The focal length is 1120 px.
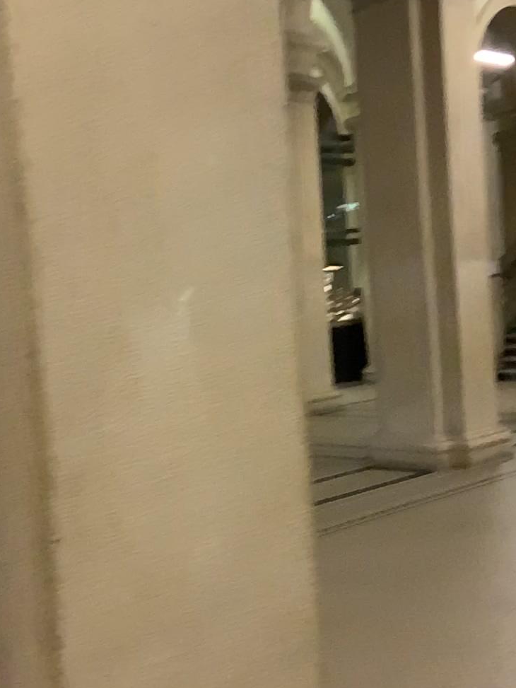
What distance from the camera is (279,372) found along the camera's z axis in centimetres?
184

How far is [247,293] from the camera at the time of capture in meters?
1.77

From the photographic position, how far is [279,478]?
1825 millimetres

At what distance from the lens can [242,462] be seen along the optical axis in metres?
1.77

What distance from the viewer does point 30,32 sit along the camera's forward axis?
1.48 m

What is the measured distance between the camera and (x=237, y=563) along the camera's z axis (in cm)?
176

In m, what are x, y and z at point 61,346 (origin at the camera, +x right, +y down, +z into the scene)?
(-0.26, 0.00, 1.52)

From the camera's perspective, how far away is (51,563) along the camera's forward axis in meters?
1.52

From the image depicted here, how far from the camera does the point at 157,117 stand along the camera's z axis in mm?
1639

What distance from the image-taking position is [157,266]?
1639mm
